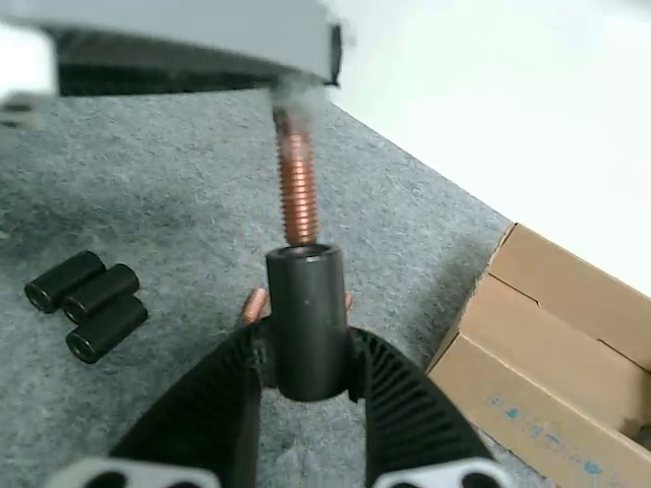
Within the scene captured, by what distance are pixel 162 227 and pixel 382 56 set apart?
0.312 m

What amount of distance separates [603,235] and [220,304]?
0.352 meters

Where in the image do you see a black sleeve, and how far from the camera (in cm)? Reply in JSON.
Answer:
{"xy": [305, 320], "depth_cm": 11.1}

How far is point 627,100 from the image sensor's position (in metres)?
0.378

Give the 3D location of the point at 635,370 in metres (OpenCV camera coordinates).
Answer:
(0.221, 0.093, 0.340)

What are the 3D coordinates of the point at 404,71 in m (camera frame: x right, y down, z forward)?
(0.070, -0.180, 0.479)

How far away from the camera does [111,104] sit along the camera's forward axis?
0.386 meters

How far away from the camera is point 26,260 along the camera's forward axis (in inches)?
9.62

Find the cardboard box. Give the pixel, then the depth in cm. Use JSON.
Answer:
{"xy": [549, 346], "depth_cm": 33.0}

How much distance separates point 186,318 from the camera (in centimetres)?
24.9

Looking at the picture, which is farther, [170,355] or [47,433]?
[170,355]

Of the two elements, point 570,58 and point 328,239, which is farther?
point 570,58

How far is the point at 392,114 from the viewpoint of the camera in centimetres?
50.3

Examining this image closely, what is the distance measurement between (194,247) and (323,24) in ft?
0.702

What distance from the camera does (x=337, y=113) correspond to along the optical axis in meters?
0.527

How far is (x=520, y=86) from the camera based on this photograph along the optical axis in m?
0.421

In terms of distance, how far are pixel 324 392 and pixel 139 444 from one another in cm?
4.7

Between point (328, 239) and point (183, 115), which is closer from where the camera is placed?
point (328, 239)

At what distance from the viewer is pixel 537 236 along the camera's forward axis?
34.1 cm
